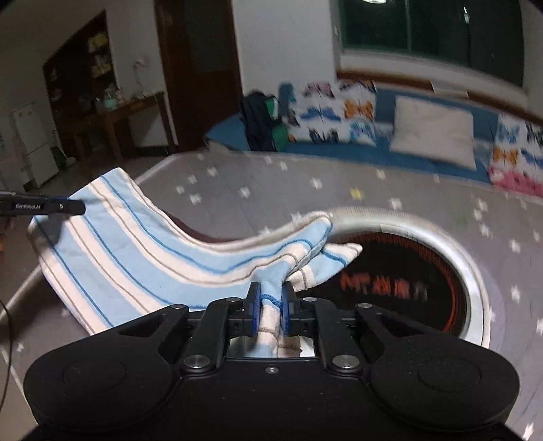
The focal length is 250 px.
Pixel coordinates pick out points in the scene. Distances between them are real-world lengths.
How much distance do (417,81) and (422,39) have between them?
0.730 meters

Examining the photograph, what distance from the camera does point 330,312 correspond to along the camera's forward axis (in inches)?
3.47

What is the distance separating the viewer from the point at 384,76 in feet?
5.222

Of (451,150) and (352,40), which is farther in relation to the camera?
(352,40)

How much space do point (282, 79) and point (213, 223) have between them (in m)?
1.799

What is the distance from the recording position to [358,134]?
1.478 meters

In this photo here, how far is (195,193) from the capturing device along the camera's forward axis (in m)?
0.499

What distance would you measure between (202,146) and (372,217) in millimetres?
2601

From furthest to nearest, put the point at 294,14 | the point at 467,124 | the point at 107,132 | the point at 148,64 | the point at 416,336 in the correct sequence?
the point at 148,64 > the point at 107,132 > the point at 294,14 > the point at 467,124 > the point at 416,336

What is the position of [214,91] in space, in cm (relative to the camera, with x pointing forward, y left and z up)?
(223.2, 57.4, 133.9)

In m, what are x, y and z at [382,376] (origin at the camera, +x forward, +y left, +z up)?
(0.047, -0.026, -0.035)

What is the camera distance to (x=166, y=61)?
1927mm

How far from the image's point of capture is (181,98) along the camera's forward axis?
223.3 centimetres

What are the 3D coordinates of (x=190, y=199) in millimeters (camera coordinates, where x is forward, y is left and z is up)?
(481, 160, 51)

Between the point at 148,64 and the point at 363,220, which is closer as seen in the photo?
the point at 363,220

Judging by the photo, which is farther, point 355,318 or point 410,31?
point 410,31

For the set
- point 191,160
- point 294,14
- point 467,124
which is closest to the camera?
point 191,160

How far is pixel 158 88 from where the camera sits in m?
2.132

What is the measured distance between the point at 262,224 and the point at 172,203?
0.666ft

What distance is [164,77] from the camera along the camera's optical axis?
2.040m

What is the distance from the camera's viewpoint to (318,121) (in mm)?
1518

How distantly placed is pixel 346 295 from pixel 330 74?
1863 mm

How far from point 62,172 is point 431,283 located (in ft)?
15.143
